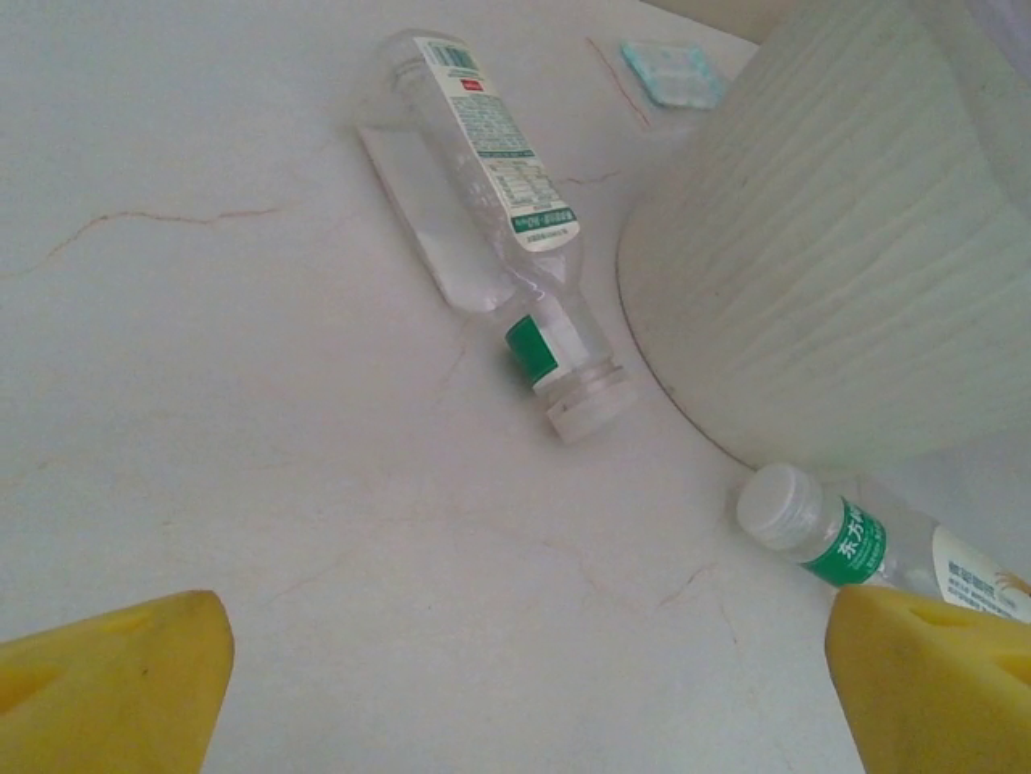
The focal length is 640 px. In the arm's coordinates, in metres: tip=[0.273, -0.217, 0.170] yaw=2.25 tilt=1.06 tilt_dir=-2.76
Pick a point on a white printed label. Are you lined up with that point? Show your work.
White printed label: pixel (503, 194)
Going straight down, the gripper lands at: (311, 700)
Offset right in the picture ≈ 0.038 m
Offset up in the picture ≈ 0.195 m
Picture right, in the arm's axes = (cos(yaw), sin(yaw)) = (cos(2.25), sin(2.25)) = (-0.628, 0.778)
Picture up, in the arm's axes = (-sin(yaw), cos(yaw)) = (-0.778, -0.628)
Move = offset right × picture right + offset up × picture up = 0.038 × (-0.628, 0.778) + 0.195 × (-0.778, -0.628) = (-0.176, -0.093) m
New position = tip + move = (0.273, -0.217) + (-0.176, -0.093) = (0.097, -0.310) m
Distance to move = √((-0.176)² + (-0.093)²) = 0.199 m
Lined up (within 0.02 m)? 0.199 ≥ 0.02, so no
